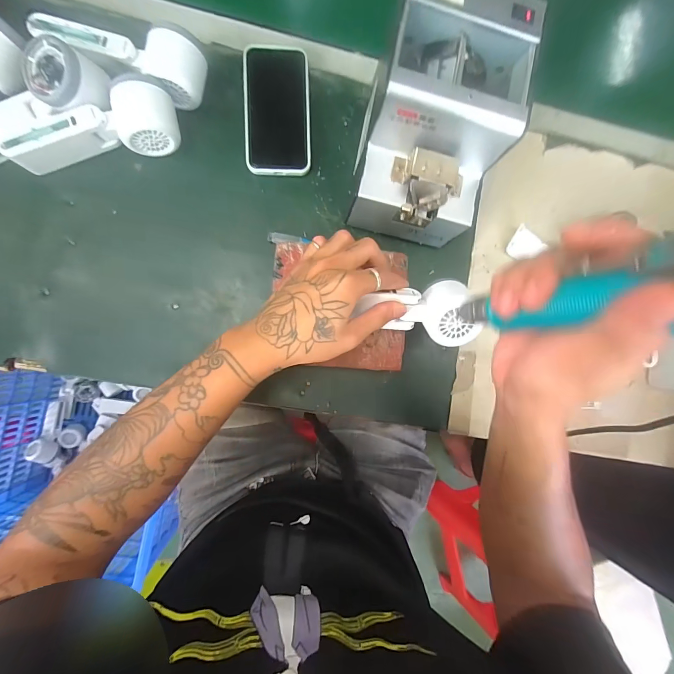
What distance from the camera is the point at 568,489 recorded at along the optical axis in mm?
281

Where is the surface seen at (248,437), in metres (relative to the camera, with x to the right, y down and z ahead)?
(-0.142, 0.160, 0.533)

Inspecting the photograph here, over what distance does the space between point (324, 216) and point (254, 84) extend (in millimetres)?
169

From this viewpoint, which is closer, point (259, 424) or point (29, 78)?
point (29, 78)

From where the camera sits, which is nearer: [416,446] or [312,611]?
[312,611]

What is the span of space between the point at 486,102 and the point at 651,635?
1.089 m

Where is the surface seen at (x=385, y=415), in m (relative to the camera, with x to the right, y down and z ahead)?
(0.059, 0.095, 0.403)

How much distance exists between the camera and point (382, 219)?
0.363m

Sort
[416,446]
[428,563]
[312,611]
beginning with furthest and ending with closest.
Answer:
1. [428,563]
2. [416,446]
3. [312,611]

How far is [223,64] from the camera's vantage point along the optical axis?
0.383 m

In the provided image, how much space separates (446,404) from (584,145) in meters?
0.391

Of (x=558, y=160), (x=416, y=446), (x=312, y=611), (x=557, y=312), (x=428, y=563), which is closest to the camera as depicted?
(x=557, y=312)

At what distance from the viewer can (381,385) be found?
1.312 feet

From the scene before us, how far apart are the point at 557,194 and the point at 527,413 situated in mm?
370

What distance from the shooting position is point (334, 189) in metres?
0.406

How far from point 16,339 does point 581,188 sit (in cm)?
71.2

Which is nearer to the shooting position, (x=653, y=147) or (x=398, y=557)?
(x=398, y=557)

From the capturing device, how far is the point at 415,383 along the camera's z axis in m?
0.408

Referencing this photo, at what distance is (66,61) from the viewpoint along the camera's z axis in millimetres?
317

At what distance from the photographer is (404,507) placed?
528 mm

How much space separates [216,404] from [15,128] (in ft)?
1.205

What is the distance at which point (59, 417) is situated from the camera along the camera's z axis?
951mm

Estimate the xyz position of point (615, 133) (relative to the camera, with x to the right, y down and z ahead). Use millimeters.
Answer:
(375, -274, 448)
